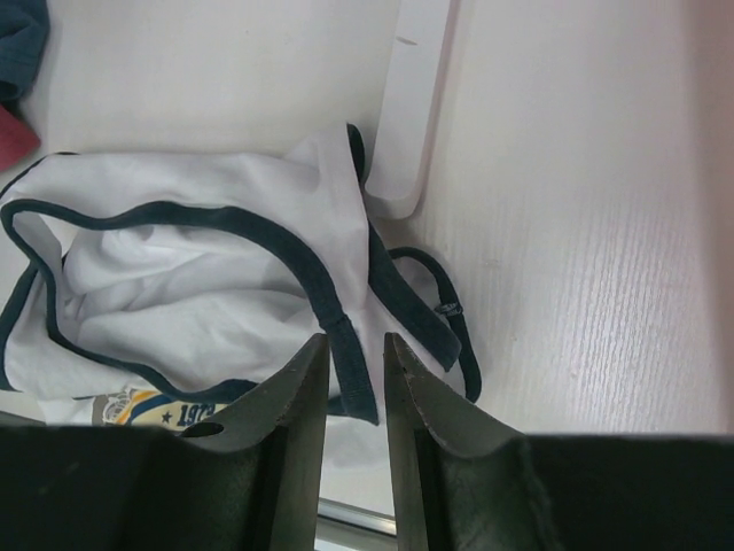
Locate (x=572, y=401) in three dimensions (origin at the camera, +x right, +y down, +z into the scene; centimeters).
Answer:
(11.9, 7.0, 25.8)

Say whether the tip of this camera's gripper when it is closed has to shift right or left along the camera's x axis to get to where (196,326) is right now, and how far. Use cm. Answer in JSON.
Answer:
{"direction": "left", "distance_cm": 9.8}

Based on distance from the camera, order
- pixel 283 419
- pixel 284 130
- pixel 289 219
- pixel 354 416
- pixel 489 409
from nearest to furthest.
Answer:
pixel 283 419
pixel 354 416
pixel 289 219
pixel 489 409
pixel 284 130

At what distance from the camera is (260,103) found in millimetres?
301

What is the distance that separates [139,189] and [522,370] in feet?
0.844

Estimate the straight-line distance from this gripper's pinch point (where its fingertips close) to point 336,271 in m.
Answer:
0.079

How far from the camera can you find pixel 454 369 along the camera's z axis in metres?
0.257

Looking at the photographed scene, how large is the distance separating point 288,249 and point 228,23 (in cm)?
17.9

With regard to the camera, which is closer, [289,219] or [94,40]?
[289,219]

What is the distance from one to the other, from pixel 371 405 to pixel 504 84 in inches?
7.58

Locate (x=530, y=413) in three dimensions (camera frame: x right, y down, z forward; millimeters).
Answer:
(97, 80, 265)

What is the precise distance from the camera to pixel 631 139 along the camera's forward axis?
0.786 feet

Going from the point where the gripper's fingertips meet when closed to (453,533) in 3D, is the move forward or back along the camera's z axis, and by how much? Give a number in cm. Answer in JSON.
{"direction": "back", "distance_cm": 9.2}

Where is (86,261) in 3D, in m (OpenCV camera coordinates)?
(-0.180, -0.012, 0.286)

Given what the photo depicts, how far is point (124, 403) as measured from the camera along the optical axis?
11.71 inches

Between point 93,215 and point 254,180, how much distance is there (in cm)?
10.7

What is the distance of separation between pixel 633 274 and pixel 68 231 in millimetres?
403

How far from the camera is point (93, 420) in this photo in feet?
1.027

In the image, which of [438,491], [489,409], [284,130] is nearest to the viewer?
[438,491]

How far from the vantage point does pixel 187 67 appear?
0.316 m

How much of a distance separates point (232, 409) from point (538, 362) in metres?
0.219

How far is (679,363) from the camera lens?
0.790ft

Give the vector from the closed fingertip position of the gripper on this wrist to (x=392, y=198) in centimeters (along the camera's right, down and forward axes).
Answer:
(1.8, -6.6, 10.8)

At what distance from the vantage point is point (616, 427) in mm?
252

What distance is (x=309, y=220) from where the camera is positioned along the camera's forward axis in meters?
0.240

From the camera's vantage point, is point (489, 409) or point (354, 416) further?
point (489, 409)

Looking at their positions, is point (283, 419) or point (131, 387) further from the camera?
point (131, 387)
